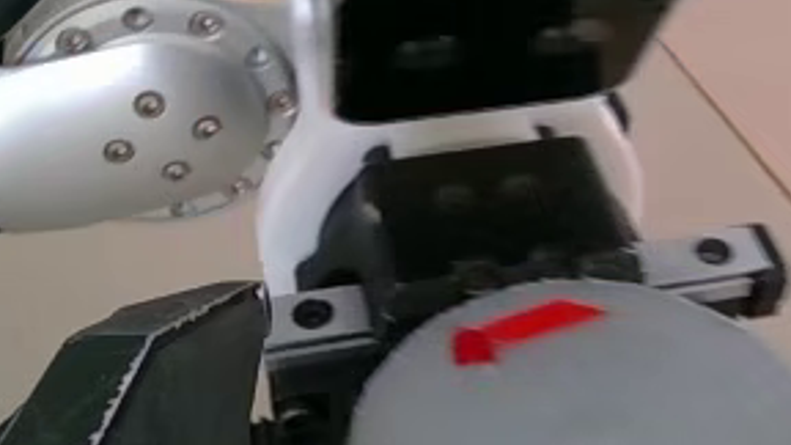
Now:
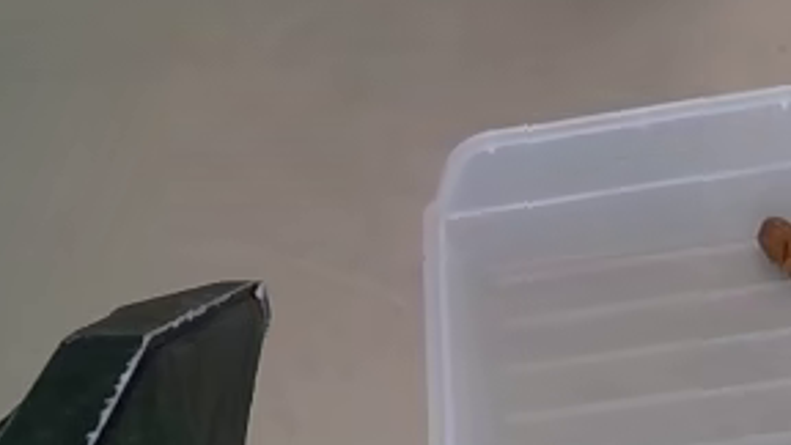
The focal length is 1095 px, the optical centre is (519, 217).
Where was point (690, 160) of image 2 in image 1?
out of view
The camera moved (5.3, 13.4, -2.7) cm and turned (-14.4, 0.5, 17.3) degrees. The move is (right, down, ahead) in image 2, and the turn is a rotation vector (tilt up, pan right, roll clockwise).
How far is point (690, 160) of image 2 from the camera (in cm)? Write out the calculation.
In image 1: out of view, so can't triangulate
Depth by eye: about 26.0 cm
